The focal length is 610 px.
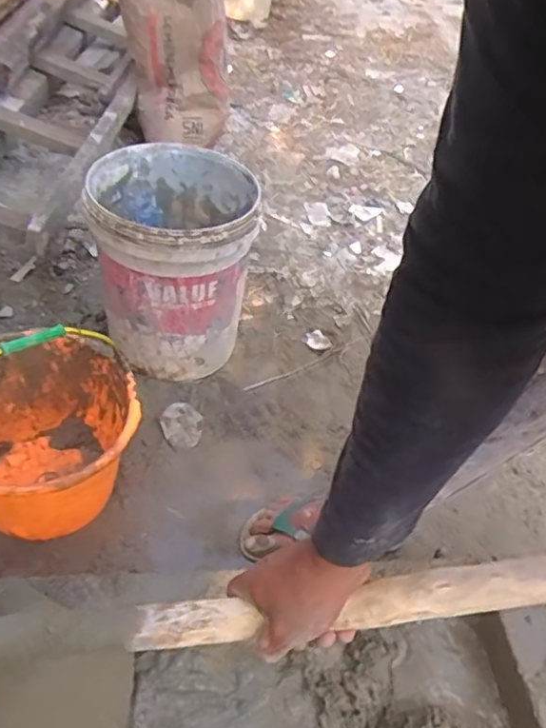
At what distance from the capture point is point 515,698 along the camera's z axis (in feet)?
2.672

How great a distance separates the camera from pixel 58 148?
1641 mm

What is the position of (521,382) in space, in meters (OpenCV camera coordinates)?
(0.163, 0.012, 0.394)

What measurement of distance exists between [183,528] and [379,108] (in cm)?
192.7

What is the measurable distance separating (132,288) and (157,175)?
0.271m

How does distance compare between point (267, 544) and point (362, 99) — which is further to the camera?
point (362, 99)

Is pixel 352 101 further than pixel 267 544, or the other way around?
pixel 352 101

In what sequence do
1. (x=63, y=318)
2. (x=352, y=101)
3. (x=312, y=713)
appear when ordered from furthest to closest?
(x=352, y=101) > (x=63, y=318) > (x=312, y=713)

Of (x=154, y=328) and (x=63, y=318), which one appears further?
(x=63, y=318)

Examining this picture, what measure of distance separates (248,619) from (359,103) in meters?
2.233

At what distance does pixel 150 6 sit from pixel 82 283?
2.940 ft

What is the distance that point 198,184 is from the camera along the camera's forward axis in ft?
3.968

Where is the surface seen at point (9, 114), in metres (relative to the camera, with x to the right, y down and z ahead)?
(-0.691, -0.656, 1.619)

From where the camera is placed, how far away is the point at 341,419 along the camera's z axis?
3.896 feet

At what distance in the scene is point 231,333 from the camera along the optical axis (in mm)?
1247

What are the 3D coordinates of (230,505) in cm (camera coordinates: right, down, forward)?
(-7.1, 24.1, 103.4)

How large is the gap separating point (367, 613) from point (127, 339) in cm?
79.7

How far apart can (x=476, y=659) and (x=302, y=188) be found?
4.592ft

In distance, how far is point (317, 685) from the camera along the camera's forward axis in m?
0.801

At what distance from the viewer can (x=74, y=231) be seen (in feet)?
4.899

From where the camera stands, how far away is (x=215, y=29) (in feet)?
5.612

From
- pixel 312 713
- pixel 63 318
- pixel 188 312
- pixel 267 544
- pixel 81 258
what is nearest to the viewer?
pixel 312 713

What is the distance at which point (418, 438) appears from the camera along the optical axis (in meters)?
0.389
